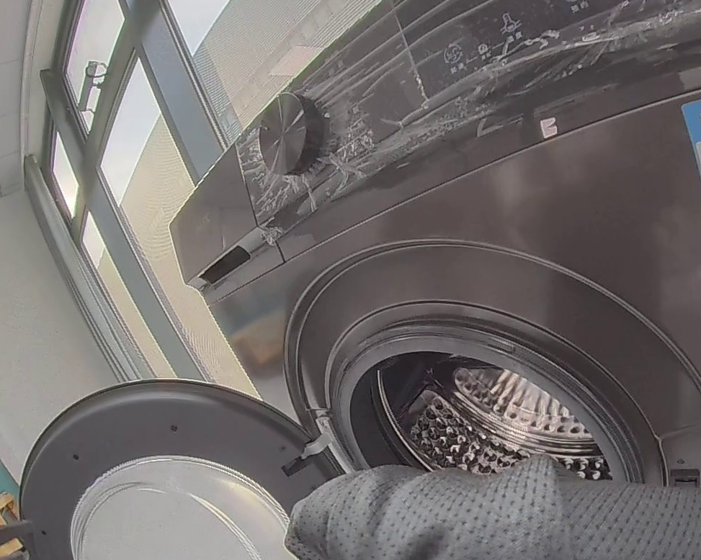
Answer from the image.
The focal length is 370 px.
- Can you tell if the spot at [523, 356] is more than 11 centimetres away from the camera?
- Yes
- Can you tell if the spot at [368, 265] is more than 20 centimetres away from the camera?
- Yes
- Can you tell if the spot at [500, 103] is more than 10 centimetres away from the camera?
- Yes
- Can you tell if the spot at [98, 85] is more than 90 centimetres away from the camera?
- Yes
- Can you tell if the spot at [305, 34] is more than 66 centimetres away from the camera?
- Yes
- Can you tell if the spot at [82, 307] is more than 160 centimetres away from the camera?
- Yes
